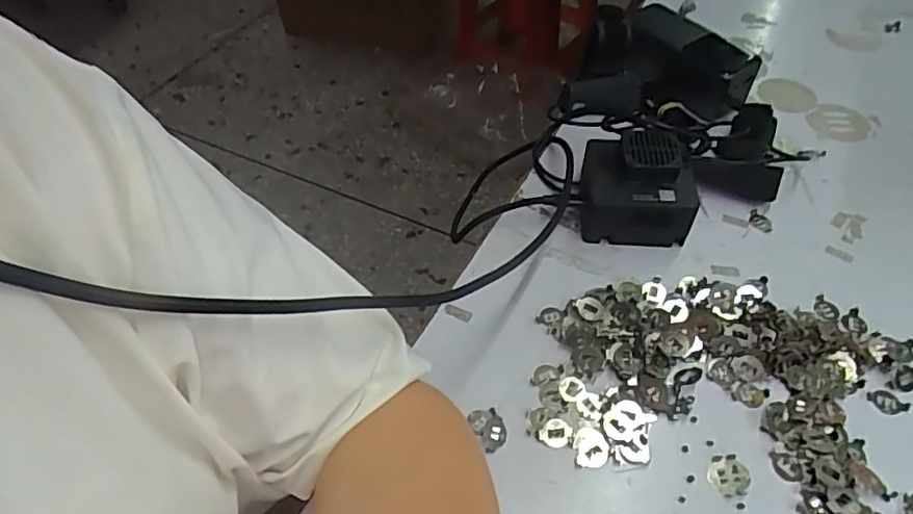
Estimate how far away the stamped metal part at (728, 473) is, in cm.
33.8
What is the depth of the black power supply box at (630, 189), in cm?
44.5
